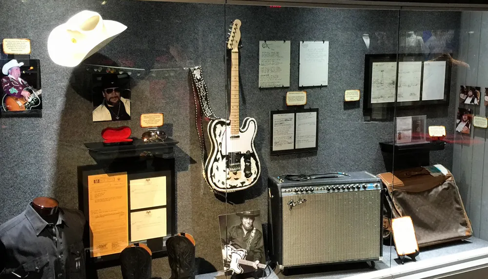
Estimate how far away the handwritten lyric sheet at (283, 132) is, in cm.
248.2
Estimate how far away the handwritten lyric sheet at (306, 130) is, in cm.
252.5
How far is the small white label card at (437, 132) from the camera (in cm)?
284.2
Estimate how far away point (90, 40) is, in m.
2.00
